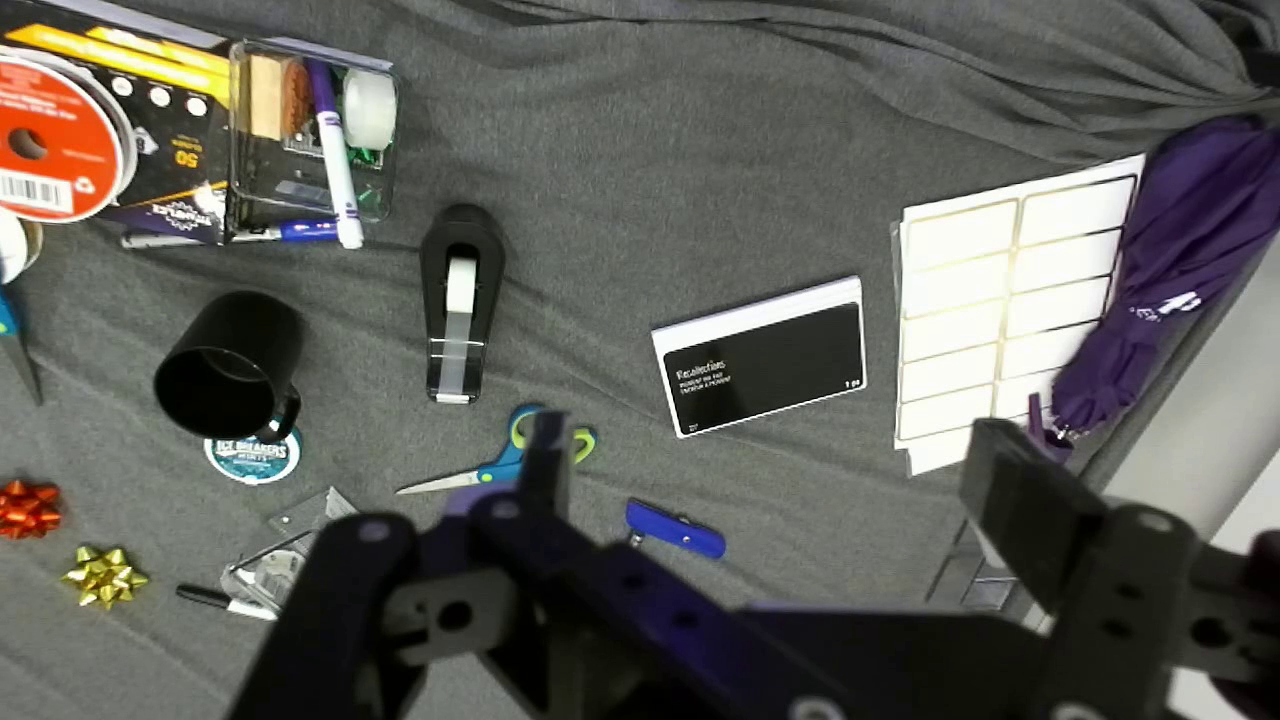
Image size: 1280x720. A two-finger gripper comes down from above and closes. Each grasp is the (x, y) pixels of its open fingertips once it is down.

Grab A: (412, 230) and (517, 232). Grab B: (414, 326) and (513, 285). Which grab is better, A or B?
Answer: B

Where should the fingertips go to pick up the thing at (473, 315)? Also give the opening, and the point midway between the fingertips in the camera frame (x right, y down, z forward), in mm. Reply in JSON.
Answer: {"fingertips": [[412, 296], [509, 304]], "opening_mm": 76, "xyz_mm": [-144, -52, 592]}

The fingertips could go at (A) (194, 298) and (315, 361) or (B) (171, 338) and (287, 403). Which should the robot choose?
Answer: B

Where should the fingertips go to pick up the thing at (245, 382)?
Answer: [[165, 347], [287, 404]]

